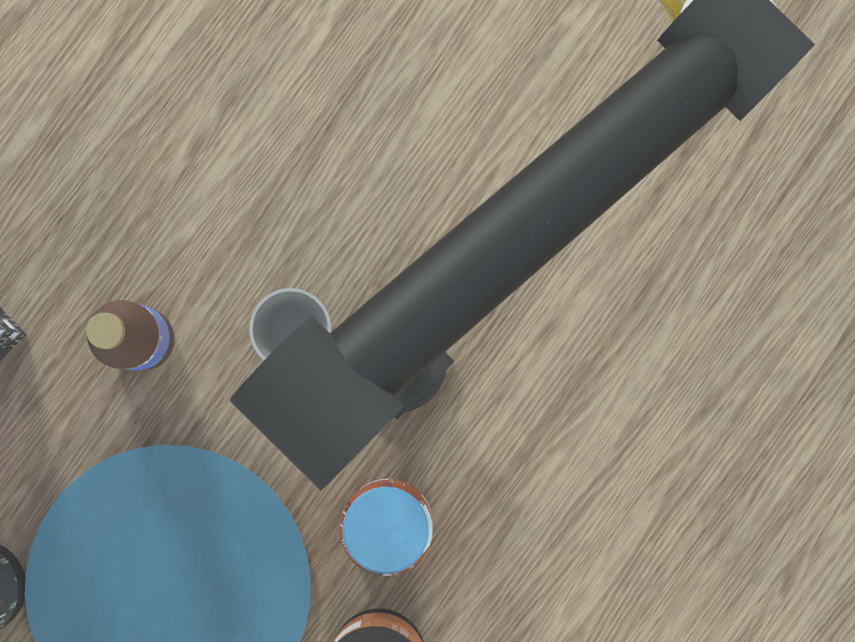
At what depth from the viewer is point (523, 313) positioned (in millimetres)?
1953

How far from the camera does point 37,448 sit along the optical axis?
1949 millimetres

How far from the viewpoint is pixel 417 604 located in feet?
6.374

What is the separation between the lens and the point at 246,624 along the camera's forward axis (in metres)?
1.937

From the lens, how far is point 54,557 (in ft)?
6.334

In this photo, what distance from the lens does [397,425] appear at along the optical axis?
194.9 centimetres

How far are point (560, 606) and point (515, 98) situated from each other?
0.479 metres

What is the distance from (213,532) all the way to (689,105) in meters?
0.774

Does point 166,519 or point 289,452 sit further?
point 166,519

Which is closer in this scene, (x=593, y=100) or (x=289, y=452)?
(x=289, y=452)

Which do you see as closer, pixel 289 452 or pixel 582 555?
pixel 289 452

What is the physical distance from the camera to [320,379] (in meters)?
1.234

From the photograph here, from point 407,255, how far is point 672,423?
0.966ft

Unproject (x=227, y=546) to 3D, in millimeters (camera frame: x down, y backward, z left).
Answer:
(210, -1941, 187)

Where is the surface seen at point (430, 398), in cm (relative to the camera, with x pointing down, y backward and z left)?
(7.1, -191.8, -0.3)

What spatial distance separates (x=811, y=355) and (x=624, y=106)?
2.214 ft

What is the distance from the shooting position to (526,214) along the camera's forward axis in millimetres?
1302
